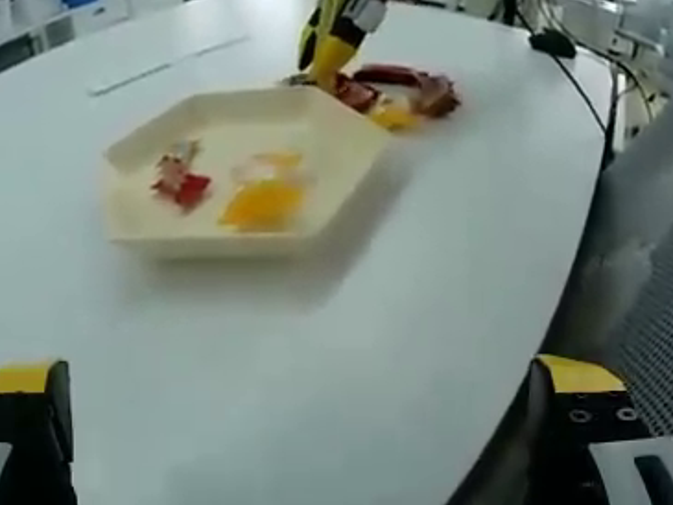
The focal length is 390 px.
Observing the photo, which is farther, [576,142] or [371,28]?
[576,142]

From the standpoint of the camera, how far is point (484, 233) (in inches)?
9.85

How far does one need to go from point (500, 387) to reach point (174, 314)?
0.580 ft

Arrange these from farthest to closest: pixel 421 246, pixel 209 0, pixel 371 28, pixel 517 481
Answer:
pixel 209 0 → pixel 371 28 → pixel 421 246 → pixel 517 481

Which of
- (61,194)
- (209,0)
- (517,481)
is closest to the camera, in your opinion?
(517,481)

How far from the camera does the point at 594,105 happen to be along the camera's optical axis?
412 mm

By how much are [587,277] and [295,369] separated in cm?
20.3

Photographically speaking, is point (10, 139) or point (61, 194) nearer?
point (61, 194)

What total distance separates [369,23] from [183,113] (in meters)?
0.191

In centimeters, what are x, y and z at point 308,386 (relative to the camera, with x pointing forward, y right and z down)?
(17.8, -1.2, 6.4)

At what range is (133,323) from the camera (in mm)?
197

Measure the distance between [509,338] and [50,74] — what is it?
84.5cm

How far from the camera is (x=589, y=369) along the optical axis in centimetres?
10.0

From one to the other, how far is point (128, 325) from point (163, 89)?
14.56 inches

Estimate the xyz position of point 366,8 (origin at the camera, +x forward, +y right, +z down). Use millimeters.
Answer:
(294, 31, -212)

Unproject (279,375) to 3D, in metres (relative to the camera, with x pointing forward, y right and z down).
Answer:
(0.182, -0.026, 0.060)

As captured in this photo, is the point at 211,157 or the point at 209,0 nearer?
the point at 211,157

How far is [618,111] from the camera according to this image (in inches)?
17.22

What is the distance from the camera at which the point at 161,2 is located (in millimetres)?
2007

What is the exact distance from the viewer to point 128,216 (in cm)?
24.1

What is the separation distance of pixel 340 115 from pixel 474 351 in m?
0.212

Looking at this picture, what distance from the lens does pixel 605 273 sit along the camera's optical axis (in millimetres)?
229

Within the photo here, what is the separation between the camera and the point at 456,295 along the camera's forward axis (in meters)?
0.215
